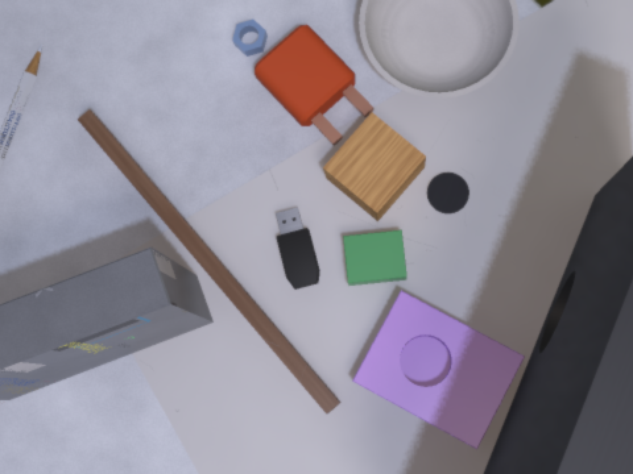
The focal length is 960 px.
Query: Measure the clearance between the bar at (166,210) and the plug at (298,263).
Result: 2 cm
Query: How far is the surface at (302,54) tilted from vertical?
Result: 90 degrees
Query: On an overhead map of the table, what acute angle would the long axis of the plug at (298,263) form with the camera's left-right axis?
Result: 76 degrees
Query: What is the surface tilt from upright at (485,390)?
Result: 90 degrees
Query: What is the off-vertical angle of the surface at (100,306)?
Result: 90 degrees
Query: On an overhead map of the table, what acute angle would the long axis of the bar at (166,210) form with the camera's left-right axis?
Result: 49 degrees
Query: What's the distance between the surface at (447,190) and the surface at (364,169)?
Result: 5 cm
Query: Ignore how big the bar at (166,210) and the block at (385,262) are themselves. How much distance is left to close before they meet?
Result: 4 cm
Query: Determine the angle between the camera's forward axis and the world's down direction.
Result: 11 degrees
